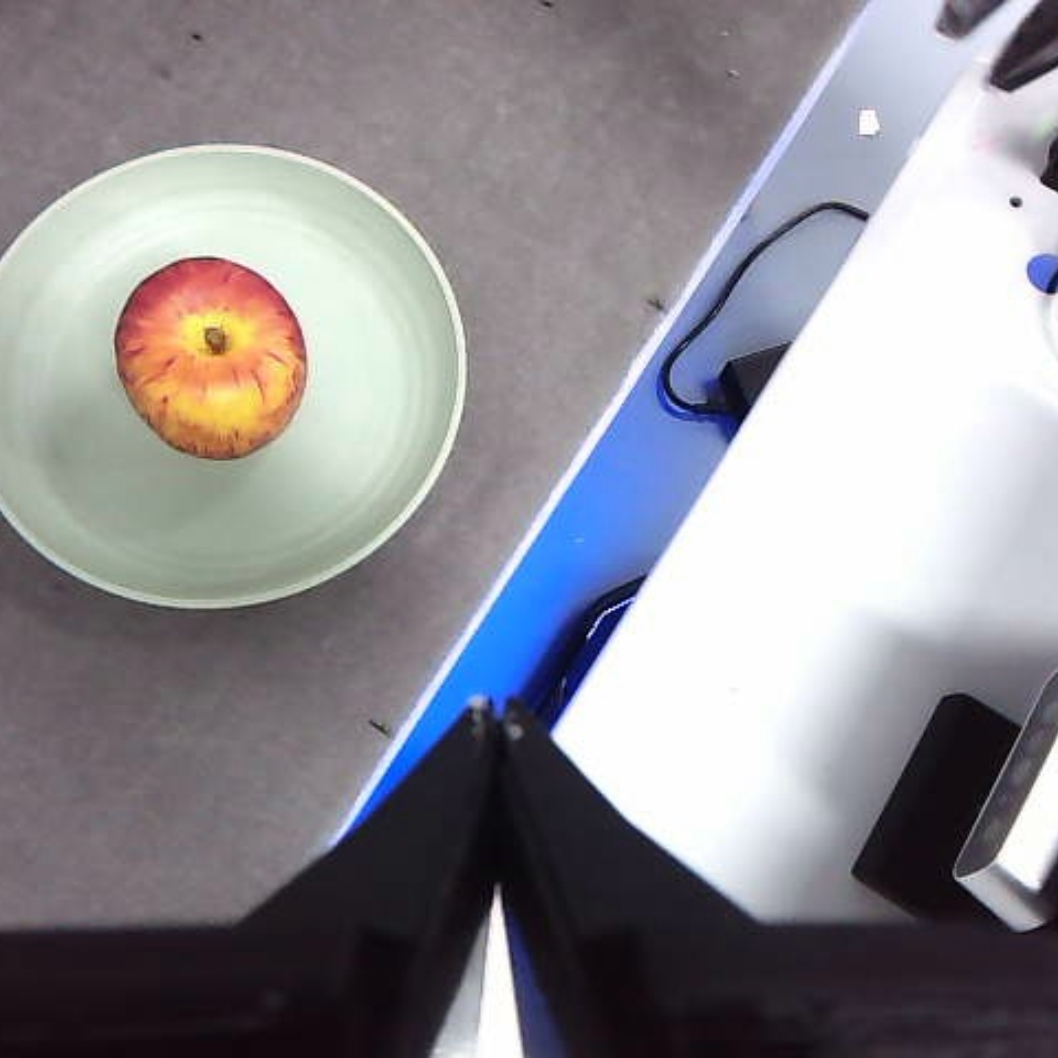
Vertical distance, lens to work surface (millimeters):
405
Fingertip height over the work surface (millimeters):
270
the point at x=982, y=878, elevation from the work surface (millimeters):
52
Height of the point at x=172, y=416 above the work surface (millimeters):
55
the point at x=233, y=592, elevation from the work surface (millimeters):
18
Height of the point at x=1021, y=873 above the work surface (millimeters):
61
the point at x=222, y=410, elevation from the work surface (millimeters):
56
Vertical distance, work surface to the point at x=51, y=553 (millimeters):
22
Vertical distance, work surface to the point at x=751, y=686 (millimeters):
0
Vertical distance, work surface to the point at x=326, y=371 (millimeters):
0
